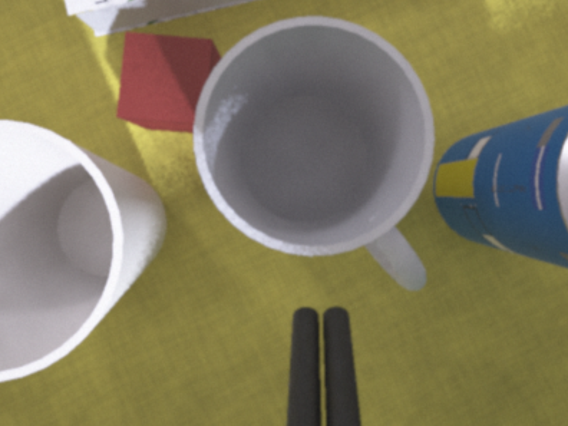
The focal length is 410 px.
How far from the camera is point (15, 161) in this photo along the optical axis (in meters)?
0.185

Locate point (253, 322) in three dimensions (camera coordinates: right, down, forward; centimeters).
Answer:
(-1.7, 6.2, 24.9)

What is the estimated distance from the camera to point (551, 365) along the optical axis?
0.247m

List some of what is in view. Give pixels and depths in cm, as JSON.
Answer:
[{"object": "mug", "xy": [317, 141], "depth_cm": 23.8}, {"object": "cup", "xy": [2, 248], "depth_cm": 20.6}, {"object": "cube", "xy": [164, 79], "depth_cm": 19.9}]

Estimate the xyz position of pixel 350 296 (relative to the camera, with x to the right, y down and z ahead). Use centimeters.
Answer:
(4.0, 4.8, 24.7)

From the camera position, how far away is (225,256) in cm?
24.7

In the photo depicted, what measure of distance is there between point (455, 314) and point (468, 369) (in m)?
0.032

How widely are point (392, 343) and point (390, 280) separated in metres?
0.036

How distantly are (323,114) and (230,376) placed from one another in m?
0.161

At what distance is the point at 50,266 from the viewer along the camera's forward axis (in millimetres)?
230

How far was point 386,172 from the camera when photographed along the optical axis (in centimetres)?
18.3

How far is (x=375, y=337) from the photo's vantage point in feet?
0.814

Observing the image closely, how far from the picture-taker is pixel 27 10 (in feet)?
0.789

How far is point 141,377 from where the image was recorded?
25.2cm
